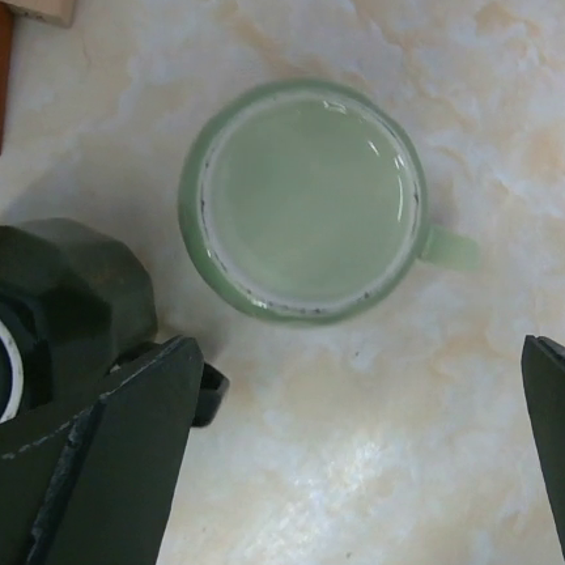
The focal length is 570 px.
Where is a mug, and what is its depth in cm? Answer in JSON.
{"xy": [310, 232], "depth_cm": 17.9}
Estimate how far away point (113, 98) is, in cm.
24.5
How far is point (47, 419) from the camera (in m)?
0.090
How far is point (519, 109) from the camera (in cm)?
28.6
